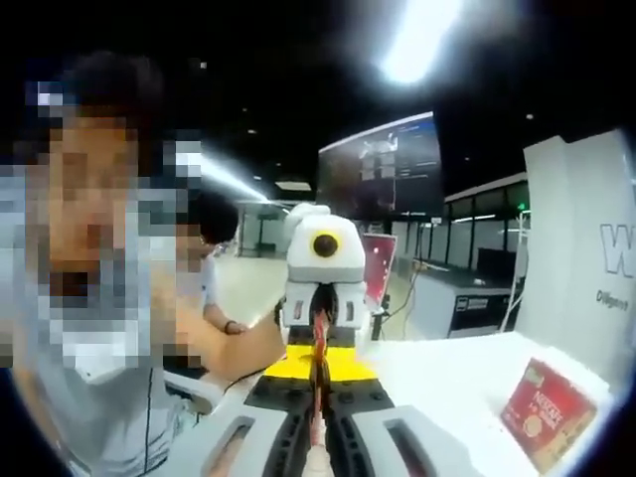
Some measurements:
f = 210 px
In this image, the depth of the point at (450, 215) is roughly 4022mm.
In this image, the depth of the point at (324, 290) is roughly 216mm.
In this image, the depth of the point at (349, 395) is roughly 68mm.
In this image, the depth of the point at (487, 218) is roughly 2901mm.
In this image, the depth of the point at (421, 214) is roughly 536mm.
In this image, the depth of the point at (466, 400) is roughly 326mm.
